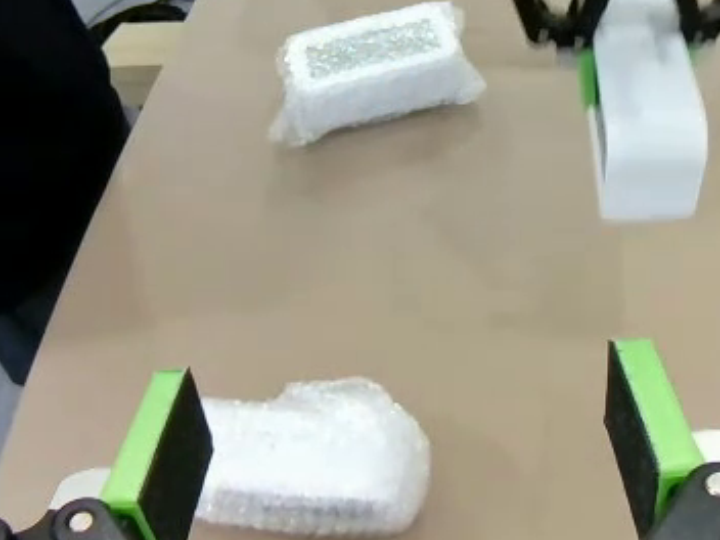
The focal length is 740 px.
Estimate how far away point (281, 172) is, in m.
0.601
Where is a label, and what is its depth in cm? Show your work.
Pixel: (373, 68)
Opposite edges: (283, 93), (463, 47)
Span in pixels = √((463 − 283)² + (93 − 47)²) = 186 px
True span ≈ 15.0 cm
Depth = focal length × true span / span in pixels = 740 × 15.0 / 186 = 59.7 cm
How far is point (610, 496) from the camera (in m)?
0.418
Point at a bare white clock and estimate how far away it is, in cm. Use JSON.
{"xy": [649, 123], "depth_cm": 32.5}
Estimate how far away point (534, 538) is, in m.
0.407
